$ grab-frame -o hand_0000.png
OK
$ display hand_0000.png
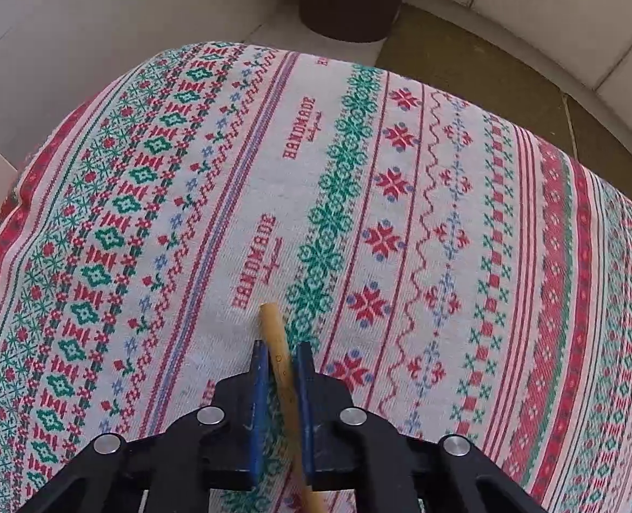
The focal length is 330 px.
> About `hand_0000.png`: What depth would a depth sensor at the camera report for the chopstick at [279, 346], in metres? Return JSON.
{"result_m": 0.121}
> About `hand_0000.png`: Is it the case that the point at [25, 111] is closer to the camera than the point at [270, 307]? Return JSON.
{"result": false}
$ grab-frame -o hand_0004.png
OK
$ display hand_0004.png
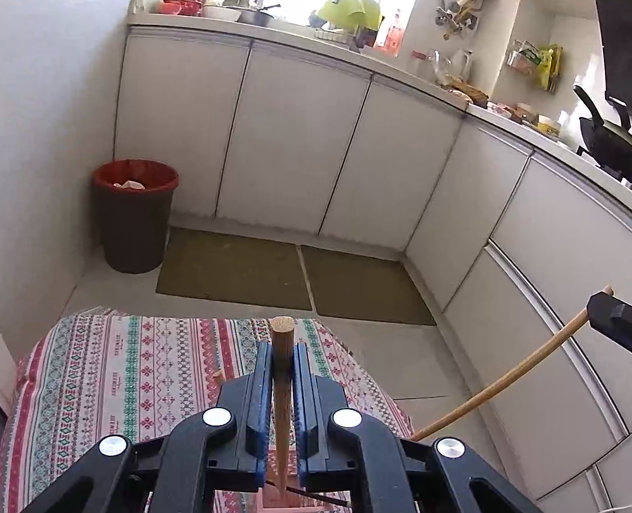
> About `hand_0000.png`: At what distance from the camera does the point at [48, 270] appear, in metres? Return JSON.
{"result_m": 0.122}
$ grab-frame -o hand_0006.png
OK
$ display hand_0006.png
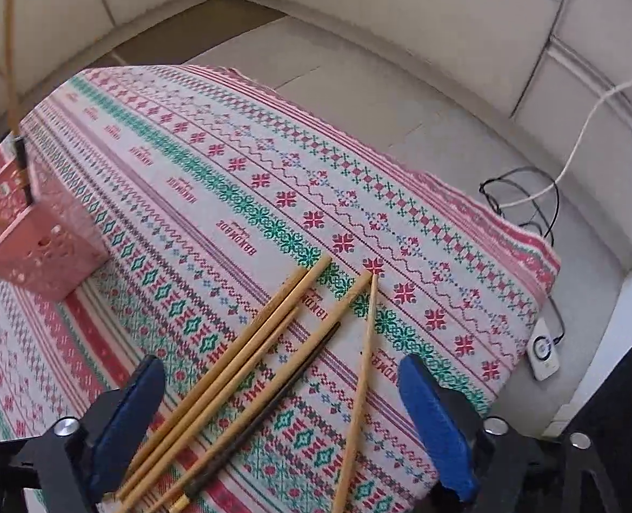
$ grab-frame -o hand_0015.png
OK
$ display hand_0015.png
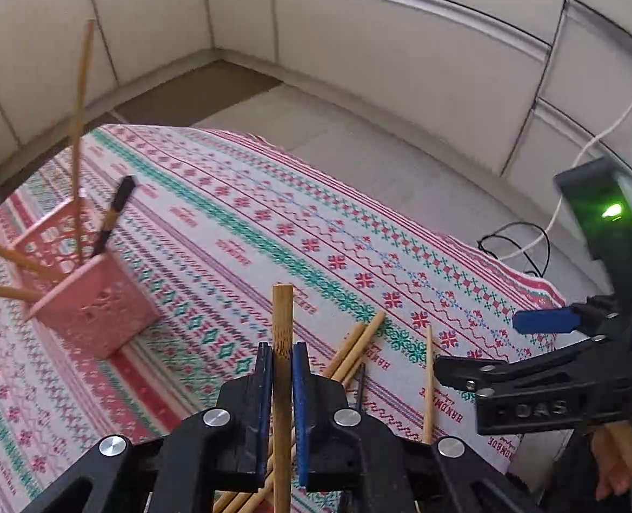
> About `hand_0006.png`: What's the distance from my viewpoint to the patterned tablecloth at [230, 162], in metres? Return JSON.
{"result_m": 0.274}
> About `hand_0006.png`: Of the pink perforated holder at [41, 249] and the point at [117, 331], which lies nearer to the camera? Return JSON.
{"result": "pink perforated holder at [41, 249]"}
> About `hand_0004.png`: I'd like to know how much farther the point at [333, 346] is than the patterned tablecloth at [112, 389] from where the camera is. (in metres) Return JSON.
{"result_m": 0.213}
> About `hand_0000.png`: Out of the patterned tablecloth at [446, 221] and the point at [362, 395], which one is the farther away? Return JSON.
{"result": "patterned tablecloth at [446, 221]"}
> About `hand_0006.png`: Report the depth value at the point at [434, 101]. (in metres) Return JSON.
{"result_m": 0.681}
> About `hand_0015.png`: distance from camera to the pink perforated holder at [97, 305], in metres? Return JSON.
{"result_m": 0.184}
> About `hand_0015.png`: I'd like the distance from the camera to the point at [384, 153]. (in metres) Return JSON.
{"result_m": 0.800}
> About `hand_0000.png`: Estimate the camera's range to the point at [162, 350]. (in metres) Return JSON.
{"result_m": 0.121}
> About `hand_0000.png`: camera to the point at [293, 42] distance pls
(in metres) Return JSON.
{"result_m": 0.565}
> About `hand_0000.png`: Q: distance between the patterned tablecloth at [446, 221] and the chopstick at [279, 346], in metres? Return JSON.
{"result_m": 0.096}
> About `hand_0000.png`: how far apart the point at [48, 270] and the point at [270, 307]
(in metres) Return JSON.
{"result_m": 0.111}
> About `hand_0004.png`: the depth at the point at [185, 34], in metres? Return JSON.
{"result_m": 0.787}
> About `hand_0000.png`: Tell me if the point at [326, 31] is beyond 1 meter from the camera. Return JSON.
{"result": false}
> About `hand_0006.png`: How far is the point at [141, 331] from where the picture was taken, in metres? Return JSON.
{"result_m": 0.214}
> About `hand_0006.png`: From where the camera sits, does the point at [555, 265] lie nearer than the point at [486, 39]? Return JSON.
{"result": true}
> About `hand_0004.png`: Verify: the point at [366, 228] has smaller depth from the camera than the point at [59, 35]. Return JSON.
{"result": false}
